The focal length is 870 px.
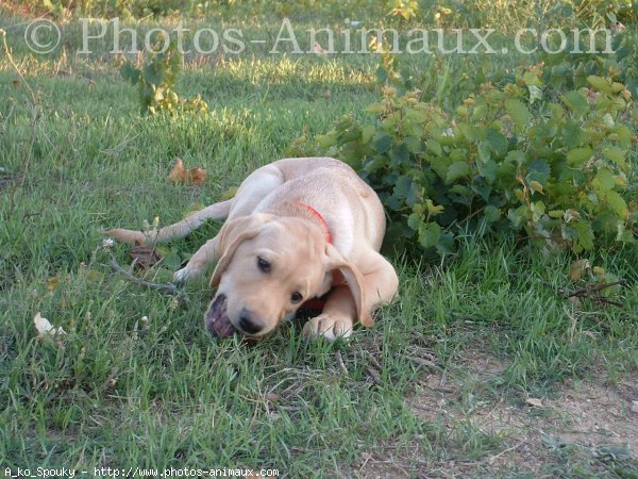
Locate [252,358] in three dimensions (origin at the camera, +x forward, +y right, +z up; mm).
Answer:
(3293, -252, -449)

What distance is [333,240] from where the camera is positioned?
12.4ft

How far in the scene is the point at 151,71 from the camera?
5.80 metres

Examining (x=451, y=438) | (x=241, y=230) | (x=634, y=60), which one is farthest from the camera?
(x=634, y=60)

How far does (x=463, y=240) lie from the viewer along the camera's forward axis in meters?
4.28

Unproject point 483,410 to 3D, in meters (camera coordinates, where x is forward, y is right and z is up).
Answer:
(3.17, 0.60, -0.62)

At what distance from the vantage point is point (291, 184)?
416cm

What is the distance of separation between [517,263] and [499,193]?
0.36 m

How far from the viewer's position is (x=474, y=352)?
3574 mm

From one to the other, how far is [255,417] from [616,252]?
7.34 ft

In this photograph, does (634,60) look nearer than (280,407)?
No

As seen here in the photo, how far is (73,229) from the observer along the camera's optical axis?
4.24m

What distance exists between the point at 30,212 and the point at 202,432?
2013 millimetres

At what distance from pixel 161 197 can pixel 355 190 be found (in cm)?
125

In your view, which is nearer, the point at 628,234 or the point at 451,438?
the point at 451,438

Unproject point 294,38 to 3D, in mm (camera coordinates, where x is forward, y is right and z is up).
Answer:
(8414, -242, 1942)

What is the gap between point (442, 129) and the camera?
4.39 metres

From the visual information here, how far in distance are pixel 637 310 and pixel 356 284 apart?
4.42 ft

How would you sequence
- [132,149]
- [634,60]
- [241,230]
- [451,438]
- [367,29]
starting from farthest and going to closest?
[367,29], [634,60], [132,149], [241,230], [451,438]

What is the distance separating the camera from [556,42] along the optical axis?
6.91 meters

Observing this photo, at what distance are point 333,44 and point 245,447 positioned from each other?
6225mm

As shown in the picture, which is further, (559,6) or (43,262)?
(559,6)

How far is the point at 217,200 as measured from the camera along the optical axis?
4.95m
